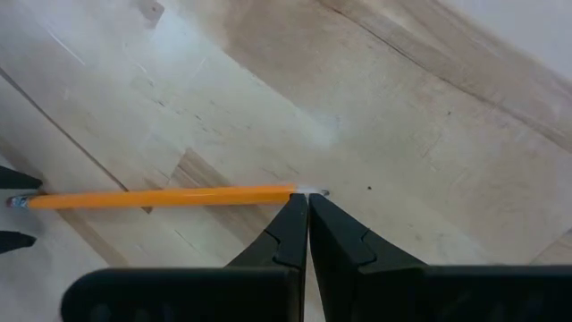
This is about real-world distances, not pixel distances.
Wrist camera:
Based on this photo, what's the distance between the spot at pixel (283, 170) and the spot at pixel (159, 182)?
64 millimeters
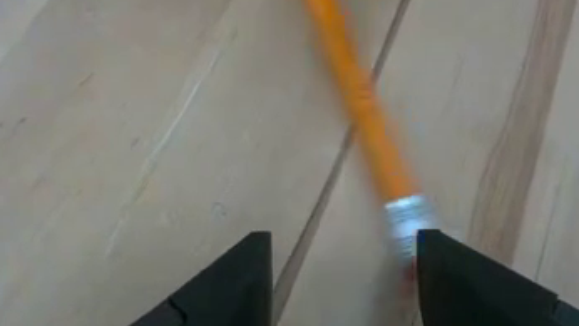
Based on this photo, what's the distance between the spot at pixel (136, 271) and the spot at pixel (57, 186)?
27 millimeters
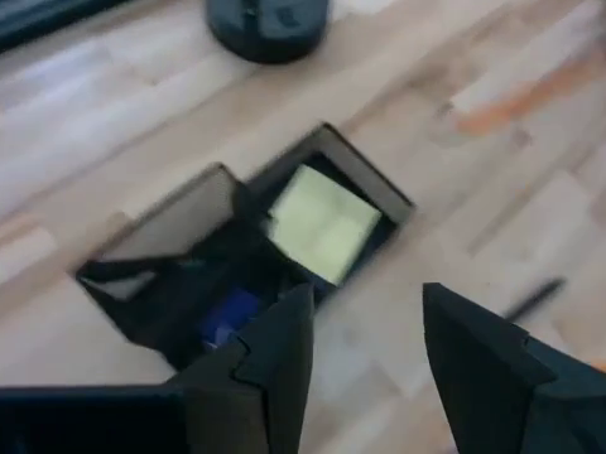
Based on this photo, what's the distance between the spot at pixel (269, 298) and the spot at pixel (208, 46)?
260 millimeters
